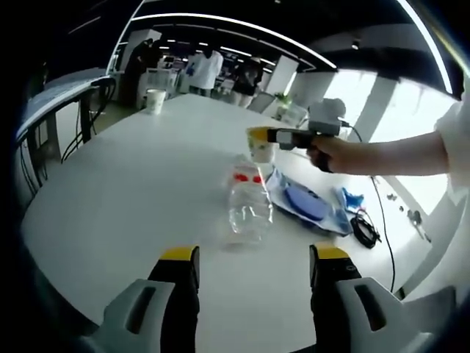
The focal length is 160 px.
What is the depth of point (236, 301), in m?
0.128
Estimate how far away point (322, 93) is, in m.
3.794
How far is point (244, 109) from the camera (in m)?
1.002
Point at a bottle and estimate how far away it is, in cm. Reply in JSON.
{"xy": [250, 206], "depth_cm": 19.1}
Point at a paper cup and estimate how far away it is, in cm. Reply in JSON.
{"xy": [156, 95], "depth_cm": 38.9}
